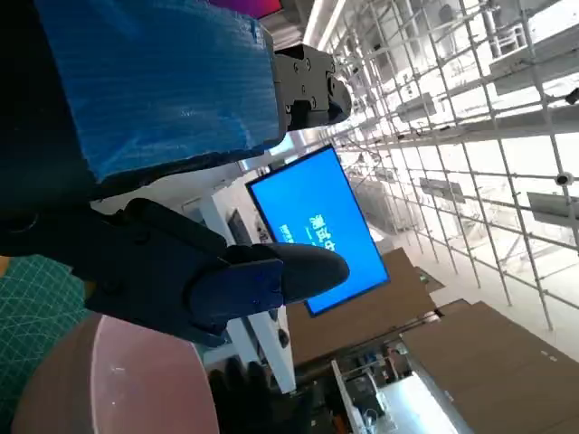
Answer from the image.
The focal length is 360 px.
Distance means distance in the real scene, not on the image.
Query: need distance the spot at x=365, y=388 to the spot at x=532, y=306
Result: 2.05m
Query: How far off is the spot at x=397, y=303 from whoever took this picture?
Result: 4.33m
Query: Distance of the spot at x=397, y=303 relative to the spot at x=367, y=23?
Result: 3.80m
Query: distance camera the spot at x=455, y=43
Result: 3.43m
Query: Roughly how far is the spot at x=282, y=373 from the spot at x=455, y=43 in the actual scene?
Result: 3.55m
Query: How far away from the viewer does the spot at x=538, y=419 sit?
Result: 1.98m
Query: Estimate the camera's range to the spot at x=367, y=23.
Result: 4.88m
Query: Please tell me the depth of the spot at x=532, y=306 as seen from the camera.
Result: 3.62m
